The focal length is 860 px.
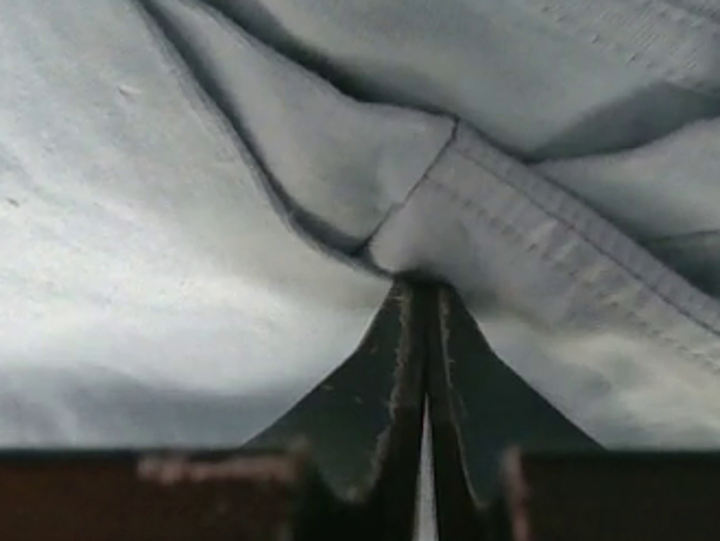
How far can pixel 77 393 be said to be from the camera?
19.3cm

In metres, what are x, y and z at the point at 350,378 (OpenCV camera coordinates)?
(-0.001, 0.013, 0.103)

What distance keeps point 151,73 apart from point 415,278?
0.049m

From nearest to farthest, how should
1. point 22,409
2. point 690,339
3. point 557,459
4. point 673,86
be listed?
point 557,459
point 673,86
point 690,339
point 22,409

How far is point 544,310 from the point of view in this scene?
12.8cm

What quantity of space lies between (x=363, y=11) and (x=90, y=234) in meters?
0.064

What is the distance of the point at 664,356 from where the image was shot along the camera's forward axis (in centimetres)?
12.8

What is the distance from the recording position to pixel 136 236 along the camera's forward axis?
5.59 inches

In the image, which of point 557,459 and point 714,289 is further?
point 714,289

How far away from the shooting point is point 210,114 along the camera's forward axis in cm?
12.0

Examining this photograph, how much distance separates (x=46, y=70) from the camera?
0.401ft

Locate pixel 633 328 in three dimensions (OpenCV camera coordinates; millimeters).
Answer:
(41, 9, 125)

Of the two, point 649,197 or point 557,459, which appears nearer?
point 557,459

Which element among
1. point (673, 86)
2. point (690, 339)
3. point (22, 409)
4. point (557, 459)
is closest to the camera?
point (557, 459)

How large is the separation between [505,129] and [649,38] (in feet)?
0.077

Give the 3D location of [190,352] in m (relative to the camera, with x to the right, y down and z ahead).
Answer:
(-0.032, 0.015, 0.170)

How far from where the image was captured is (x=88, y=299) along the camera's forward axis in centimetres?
16.1

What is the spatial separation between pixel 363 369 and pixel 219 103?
44 millimetres

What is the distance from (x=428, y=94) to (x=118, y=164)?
4.9cm

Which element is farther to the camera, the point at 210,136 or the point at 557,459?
the point at 210,136

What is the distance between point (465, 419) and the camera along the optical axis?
8.8 cm

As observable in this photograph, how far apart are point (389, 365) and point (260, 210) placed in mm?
37

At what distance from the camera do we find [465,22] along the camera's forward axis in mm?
104
